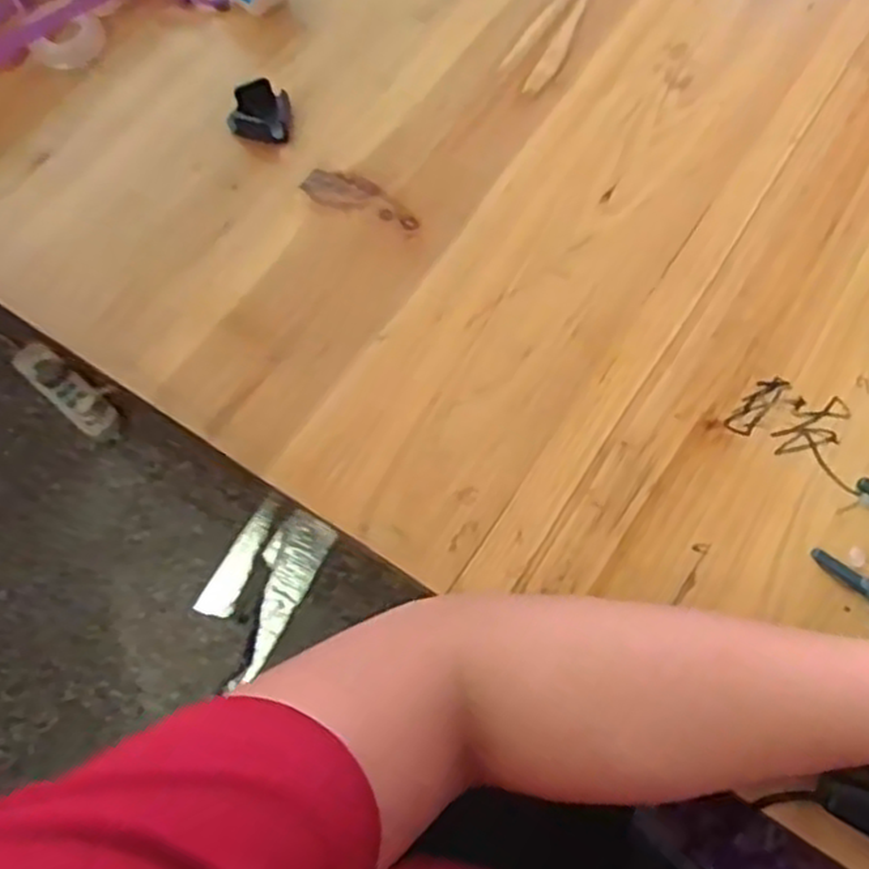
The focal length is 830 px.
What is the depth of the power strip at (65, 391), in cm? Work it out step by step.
Edge pixels: (23, 346), (117, 434)
Real span ≈ 19.0 cm
Apparent span = √((117 − 23)² + (434 − 346)²) = 129 px
Depth = focal length × real span ÷ apparent span = 830 × 19.0 ÷ 129 = 122.2 cm
